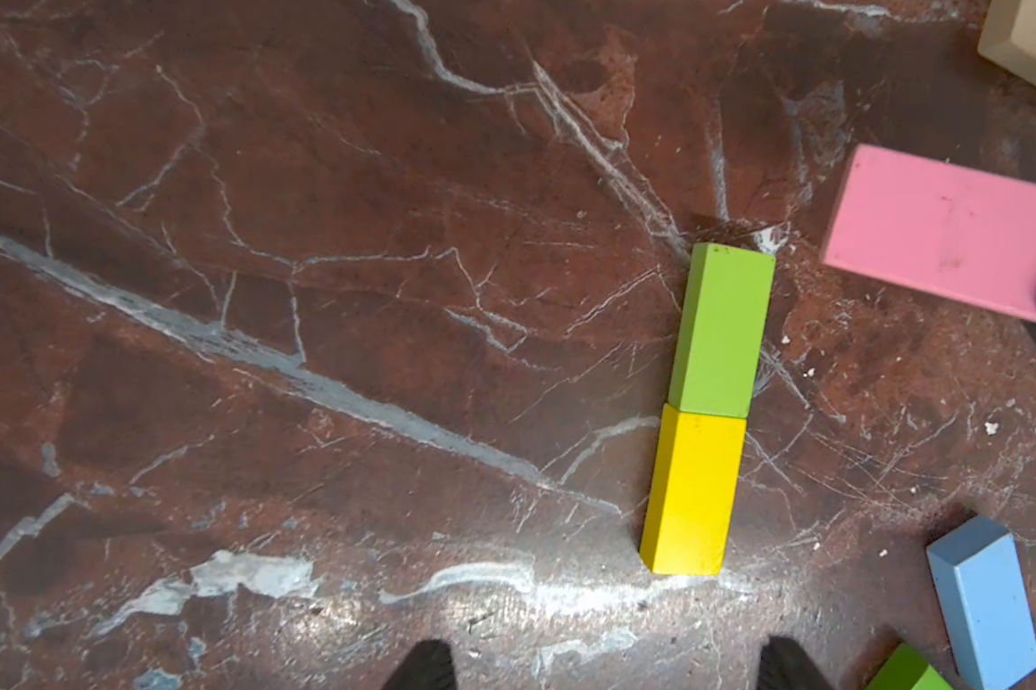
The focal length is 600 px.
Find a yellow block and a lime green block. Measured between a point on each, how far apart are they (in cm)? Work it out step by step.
Yellow block: at (691, 488), depth ≈ 19.1 cm
Lime green block: at (723, 332), depth ≈ 18.8 cm
Offset in the image plane ≈ 4.8 cm
Depth offset = 19.1 - 18.8 = 0.3 cm
Distance = √(offset in the image plane² + depth offset²) = √(4.8² + 0.3²) = 4.8 cm
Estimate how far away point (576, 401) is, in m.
0.191
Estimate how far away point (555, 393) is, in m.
0.189
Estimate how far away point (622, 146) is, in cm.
18.6
